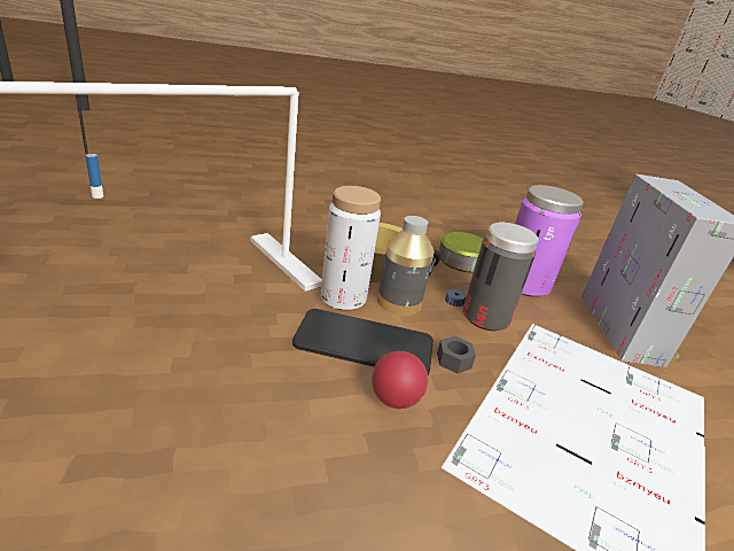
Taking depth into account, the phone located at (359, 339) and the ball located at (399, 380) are twelve centimetres apart.
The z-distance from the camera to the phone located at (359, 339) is fifty-five centimetres.
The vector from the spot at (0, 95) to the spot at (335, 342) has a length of one hundred thirty-one centimetres.
